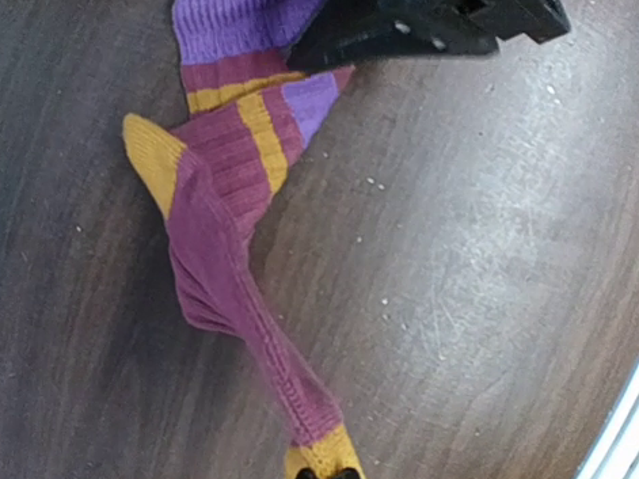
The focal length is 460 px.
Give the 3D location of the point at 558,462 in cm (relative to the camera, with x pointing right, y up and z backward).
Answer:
(14.7, -13.5, -23.1)

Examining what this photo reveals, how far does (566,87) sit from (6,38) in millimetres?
317

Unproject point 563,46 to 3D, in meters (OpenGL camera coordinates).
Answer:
(0.134, 0.107, -0.212)

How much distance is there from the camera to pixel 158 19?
208 millimetres

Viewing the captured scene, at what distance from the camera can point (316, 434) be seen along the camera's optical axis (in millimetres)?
87

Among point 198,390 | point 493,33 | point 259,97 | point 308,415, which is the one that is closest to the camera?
point 308,415

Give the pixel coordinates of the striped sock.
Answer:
(229,227)

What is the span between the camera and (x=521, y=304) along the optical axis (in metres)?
0.222

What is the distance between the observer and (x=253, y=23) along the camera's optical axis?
203mm

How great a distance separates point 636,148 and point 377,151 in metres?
0.155

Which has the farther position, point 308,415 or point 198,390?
point 198,390

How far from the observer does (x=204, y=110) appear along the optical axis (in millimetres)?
206

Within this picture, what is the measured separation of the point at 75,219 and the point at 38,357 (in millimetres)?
84

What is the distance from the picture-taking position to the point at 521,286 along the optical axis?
0.222m

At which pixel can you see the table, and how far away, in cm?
(528, 265), 22.1 cm

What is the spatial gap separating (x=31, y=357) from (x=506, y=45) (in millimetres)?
313

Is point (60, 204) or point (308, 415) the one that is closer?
point (308, 415)

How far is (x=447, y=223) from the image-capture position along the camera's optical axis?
21.9 centimetres

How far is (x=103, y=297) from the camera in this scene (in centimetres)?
21.9
